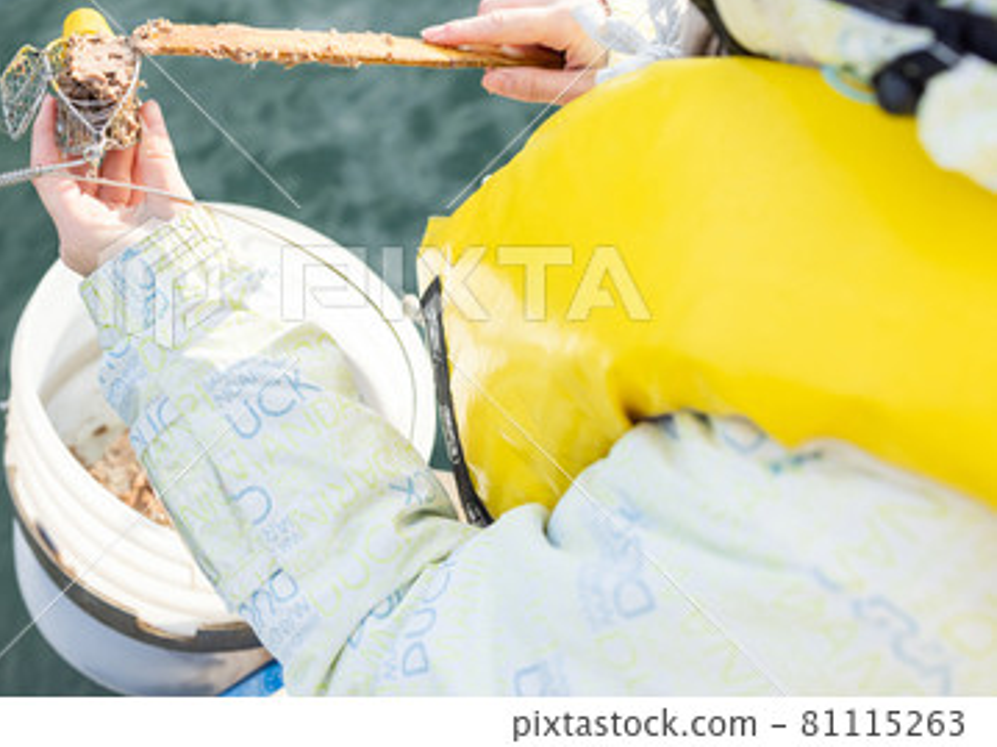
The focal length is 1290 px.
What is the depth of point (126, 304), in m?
0.687
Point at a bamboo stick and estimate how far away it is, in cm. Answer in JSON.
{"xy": [323, 48], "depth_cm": 82.6}
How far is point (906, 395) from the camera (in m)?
0.500
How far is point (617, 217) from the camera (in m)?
0.581
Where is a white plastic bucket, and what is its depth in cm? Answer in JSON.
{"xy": [123, 551], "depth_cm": 89.6}
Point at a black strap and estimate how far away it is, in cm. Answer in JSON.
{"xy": [448, 404], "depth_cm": 75.9}
